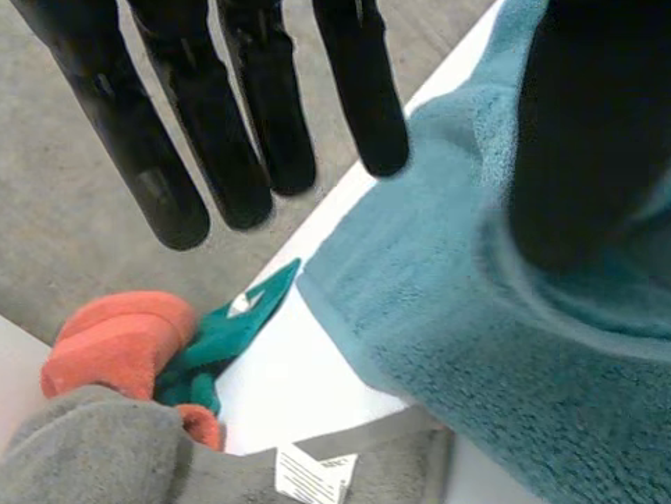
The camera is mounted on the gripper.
(1) Let me know the depth of the point at <53, 70>. (Unit: mm)
Solution: 569 millimetres.
(2) Figure out whether the point at <209, 371> or the small white tag at <313, 476> is nearer the camera.
Solution: The small white tag at <313, 476>.
(3) Of the two, the point at <163, 265> and the point at <123, 355>, which is closest to the camera?
Solution: The point at <123, 355>.
(4) When you look at this picture and think about how far things are from the camera, which would you say is nearer, the point at <332, 191> or the point at <379, 382>?
Solution: The point at <379, 382>.
